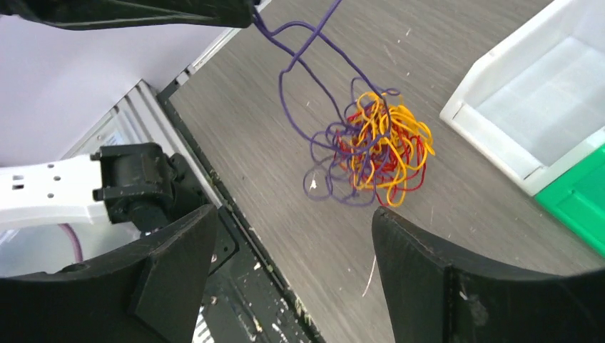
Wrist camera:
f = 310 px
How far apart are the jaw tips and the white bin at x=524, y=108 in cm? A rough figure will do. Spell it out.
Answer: Thirty-two centimetres
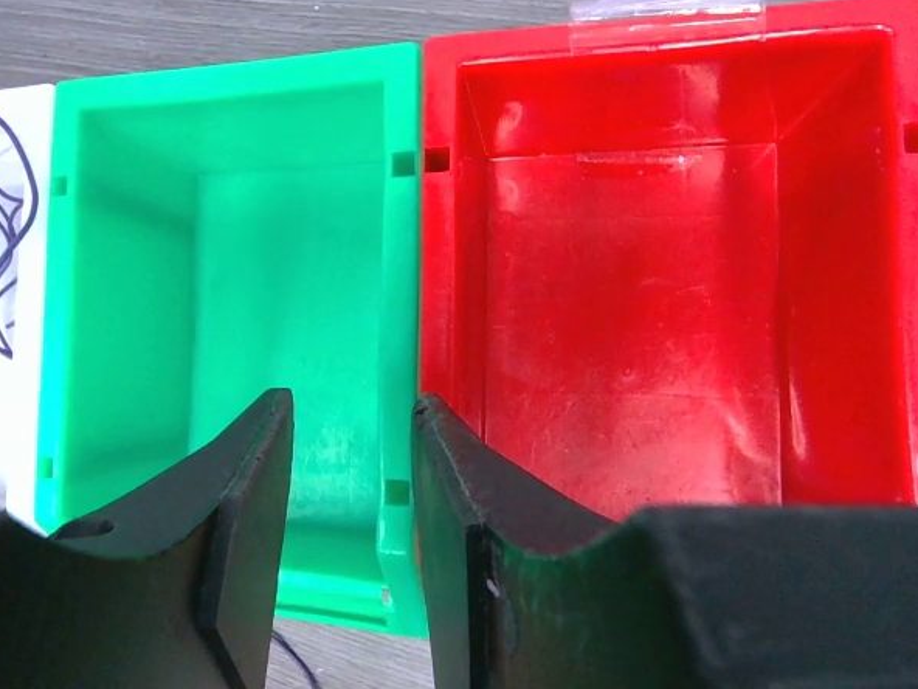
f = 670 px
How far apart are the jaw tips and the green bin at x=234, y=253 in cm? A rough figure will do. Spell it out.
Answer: Fifteen centimetres
